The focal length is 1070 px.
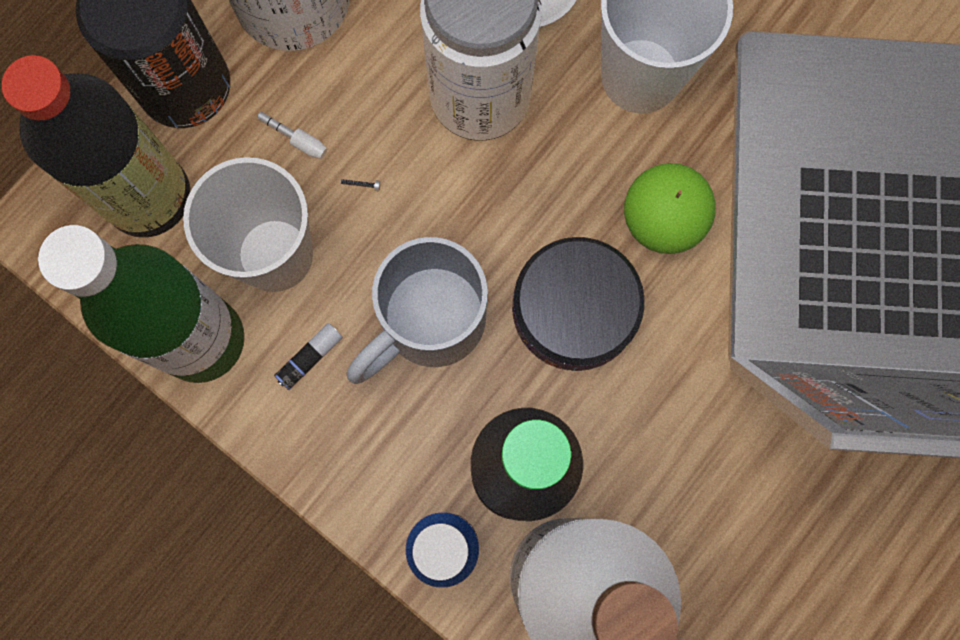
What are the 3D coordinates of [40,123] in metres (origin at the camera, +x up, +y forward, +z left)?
(0.104, 0.564, 0.232)

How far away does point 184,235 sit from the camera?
72.9 centimetres

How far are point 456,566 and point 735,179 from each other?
1.081 feet

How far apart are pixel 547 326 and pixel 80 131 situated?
300mm

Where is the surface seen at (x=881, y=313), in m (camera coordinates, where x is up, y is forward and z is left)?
(0.004, 0.709, -0.267)

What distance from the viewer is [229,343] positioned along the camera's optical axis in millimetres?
679

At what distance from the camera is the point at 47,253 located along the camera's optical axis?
1.606ft

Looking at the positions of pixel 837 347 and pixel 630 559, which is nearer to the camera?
pixel 630 559

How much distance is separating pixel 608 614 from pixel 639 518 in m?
0.308

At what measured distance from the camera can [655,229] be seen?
68.4cm

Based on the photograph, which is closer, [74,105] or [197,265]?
[74,105]

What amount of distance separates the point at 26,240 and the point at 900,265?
23.28 inches

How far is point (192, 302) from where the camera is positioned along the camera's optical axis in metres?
0.586

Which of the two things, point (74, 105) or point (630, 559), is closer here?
point (630, 559)

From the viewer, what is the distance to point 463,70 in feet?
2.044

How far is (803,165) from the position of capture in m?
0.727

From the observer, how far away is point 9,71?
1.791 ft
